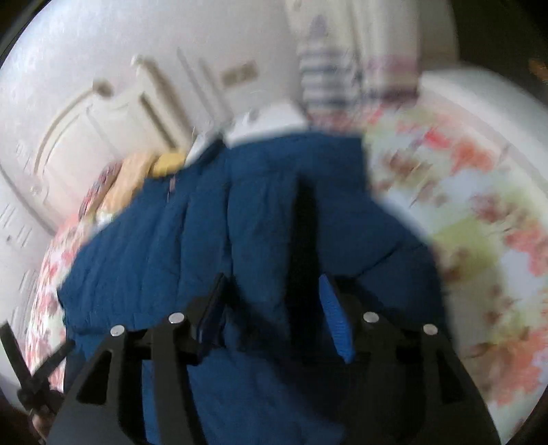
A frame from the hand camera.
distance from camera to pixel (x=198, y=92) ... 82.4 centimeters
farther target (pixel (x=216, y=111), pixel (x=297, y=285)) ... Pixel (x=216, y=111)
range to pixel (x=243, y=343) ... 10.9 centimeters
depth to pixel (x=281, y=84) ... 85.5 centimeters
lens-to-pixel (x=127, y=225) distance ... 24.9 centimeters
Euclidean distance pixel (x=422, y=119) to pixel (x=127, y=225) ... 48.9 centimeters
